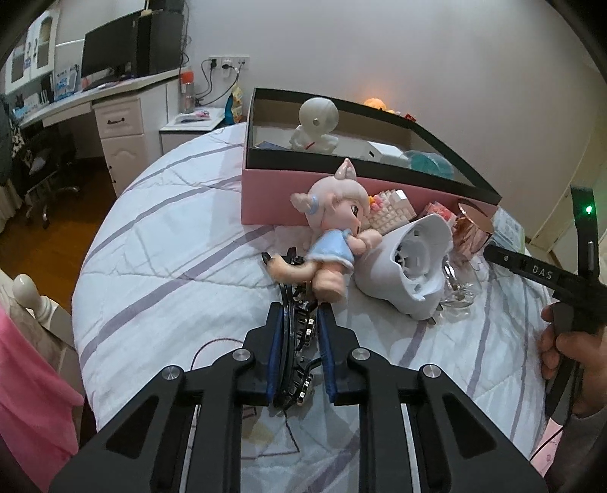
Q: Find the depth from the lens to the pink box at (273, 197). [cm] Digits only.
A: 15.4
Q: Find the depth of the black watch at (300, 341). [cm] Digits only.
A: 10.8
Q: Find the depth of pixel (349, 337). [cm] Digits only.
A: 8.8
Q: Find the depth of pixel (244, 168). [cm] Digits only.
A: 13.7
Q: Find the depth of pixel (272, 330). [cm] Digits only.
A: 9.1
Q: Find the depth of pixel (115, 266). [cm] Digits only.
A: 11.7
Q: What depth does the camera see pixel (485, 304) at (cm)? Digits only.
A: 15.4
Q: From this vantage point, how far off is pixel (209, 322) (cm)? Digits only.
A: 11.0
